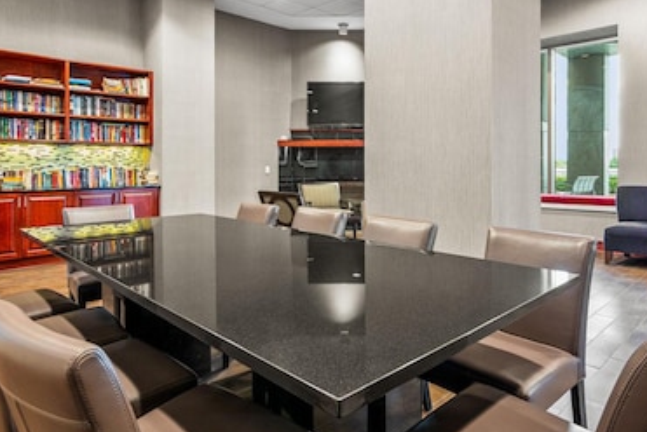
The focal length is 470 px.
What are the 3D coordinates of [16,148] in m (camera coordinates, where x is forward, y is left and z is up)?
(5.47, 3.51, 0.79)

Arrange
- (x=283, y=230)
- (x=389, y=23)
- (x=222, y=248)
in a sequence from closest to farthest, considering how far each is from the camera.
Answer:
1. (x=222, y=248)
2. (x=283, y=230)
3. (x=389, y=23)

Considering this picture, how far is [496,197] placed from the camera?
2.71 metres

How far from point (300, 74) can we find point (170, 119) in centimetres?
304

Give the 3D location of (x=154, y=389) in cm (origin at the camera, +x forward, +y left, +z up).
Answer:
(143, 49, -50)

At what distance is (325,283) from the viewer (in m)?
1.46

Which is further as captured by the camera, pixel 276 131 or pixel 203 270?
pixel 276 131

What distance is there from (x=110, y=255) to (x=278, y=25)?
7068 mm

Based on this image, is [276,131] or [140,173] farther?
[276,131]

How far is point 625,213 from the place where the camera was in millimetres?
5585

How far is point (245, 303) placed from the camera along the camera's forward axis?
1.25 m

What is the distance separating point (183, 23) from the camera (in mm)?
6027

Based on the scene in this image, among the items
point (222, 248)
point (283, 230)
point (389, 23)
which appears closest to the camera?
point (222, 248)

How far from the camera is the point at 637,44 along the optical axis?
5557mm

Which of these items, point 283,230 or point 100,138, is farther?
point 100,138

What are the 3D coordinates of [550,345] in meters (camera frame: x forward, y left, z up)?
(1.74, -0.83, -0.47)

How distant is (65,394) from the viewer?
73cm

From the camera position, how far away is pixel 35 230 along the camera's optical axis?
8.11 feet

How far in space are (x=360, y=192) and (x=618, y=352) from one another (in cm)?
492

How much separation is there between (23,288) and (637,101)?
6961 mm

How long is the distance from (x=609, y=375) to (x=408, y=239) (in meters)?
1.46

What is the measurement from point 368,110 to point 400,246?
1.54 m

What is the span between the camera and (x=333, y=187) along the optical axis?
7.09 m
